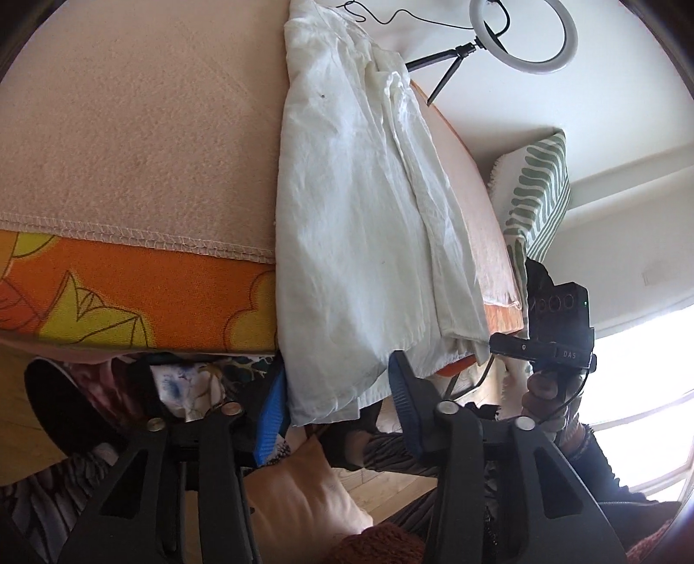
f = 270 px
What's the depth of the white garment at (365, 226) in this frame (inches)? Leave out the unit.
6.0
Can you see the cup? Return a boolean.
false
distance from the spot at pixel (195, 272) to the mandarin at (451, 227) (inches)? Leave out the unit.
no mandarin visible
